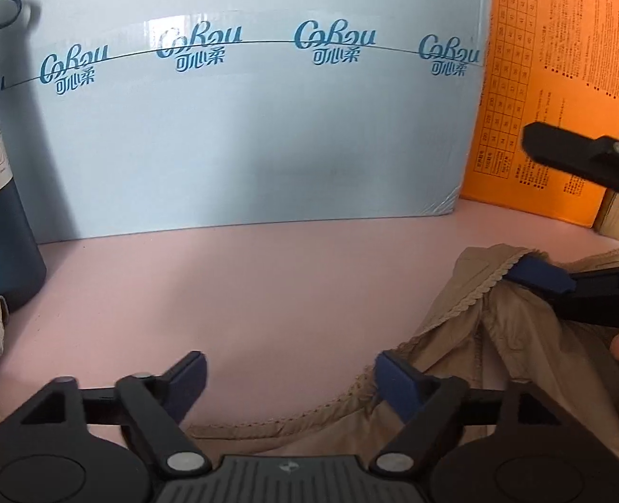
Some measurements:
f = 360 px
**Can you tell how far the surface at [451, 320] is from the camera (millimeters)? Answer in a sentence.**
From the lens, the surface at [451, 320] is about 170 millimeters away.

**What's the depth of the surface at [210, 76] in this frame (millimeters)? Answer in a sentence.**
Along the camera's viewing axis, the surface at [210, 76] is 203 millimeters out.

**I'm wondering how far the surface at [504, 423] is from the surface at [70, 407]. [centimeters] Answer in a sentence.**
The segment joining the surface at [70, 407] and the surface at [504, 423] has a length of 10.2 centimeters.

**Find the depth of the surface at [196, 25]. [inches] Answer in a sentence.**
The surface at [196, 25] has a depth from the camera of 7.2 inches.

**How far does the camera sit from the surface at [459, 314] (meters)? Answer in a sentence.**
From where the picture was taken, the surface at [459, 314] is about 0.172 meters away.

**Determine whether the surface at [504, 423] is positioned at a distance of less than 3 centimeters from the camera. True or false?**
False.

